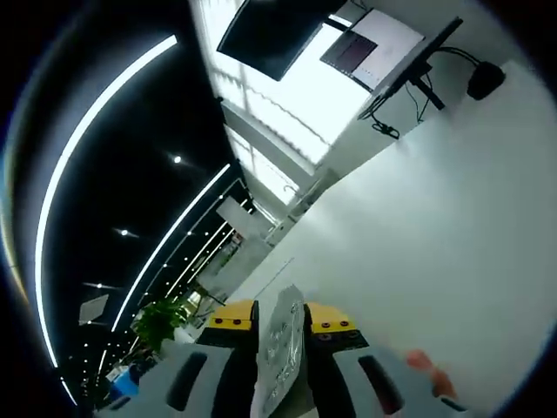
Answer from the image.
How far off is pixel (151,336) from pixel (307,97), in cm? approximately 185.0 cm
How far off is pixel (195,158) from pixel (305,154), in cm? approximately 225.4 cm
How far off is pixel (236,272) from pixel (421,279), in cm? approximately 118.2 cm
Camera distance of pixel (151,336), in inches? approximately 21.5 in
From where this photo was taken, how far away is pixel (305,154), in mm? approximately 2062 mm
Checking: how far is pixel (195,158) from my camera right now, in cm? approximately 308.4 cm
